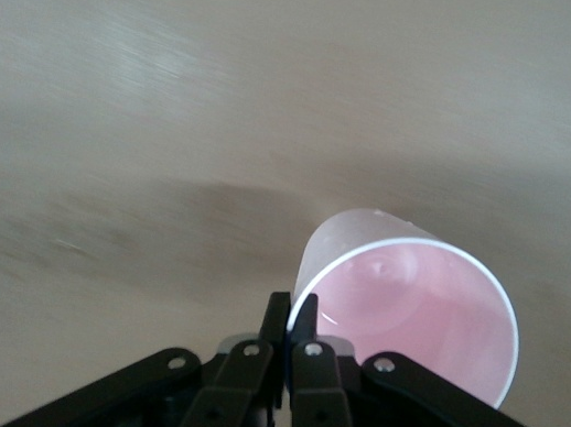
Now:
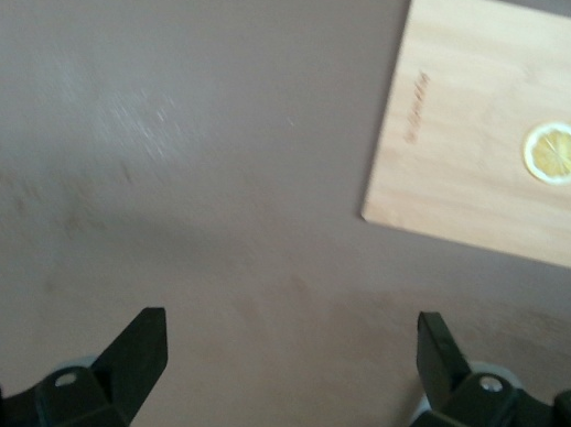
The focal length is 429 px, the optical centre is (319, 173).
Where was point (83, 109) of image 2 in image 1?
[208, 80]
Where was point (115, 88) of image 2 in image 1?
[257, 39]
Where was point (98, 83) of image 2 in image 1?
[227, 33]
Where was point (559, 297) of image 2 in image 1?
out of view
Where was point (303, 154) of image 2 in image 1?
[555, 113]
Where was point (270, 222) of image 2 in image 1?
[513, 217]
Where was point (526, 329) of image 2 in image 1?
out of view
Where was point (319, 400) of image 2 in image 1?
out of view
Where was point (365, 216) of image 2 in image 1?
out of view
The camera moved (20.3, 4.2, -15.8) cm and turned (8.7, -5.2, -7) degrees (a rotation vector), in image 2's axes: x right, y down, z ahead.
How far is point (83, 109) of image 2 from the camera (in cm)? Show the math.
In image 1: (208, 80)
Lens distortion: small
With the camera's turn undone = (208, 80) rotated by (-8.7, 5.2, 7) degrees = (258, 138)
Disparity in x = 258 - 83 = 175 px
Pixels from centre = 258 - 319 = -61 px
Depth = (focal length * move right - pixels from centre * move ahead) / disparity = (429 * 20.3 - (-61) * (-15.8)) / 175 = (8708.7 - 963.8) / 175 = 7744.9 / 175 = 44.3 cm
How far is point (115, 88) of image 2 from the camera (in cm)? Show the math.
In image 1: (257, 39)
Lens distortion: small
With the camera's turn undone = (257, 39) rotated by (-8.7, 5.2, 7) degrees = (310, 104)
Disparity in x = 310 - 115 = 195 px
Pixels from centre = 310 - 319 = -9 px
Depth = (focal length * move right - pixels from centre * move ahead) / disparity = (429 * 20.3 - (-9) * (-15.8)) / 195 = (8708.7 - 142.2) / 195 = 8566.5 / 195 = 43.9 cm
